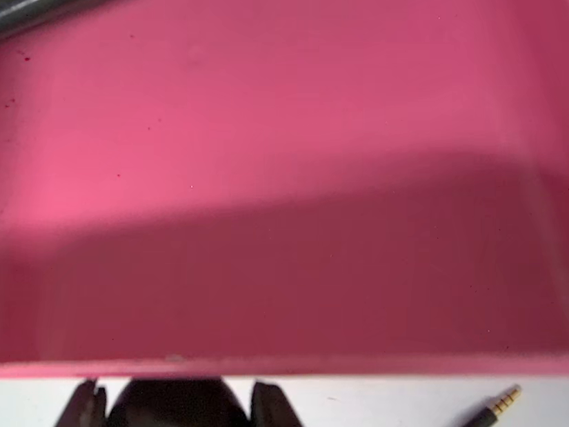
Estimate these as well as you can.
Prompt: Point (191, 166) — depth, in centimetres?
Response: About 13.3 centimetres

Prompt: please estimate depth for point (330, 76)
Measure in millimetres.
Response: About 126 millimetres

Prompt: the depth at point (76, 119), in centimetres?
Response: About 14.3 centimetres

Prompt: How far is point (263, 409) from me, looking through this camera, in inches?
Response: About 3.6 inches

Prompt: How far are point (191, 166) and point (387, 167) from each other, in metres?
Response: About 0.052 metres

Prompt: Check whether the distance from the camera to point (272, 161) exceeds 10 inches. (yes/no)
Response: No

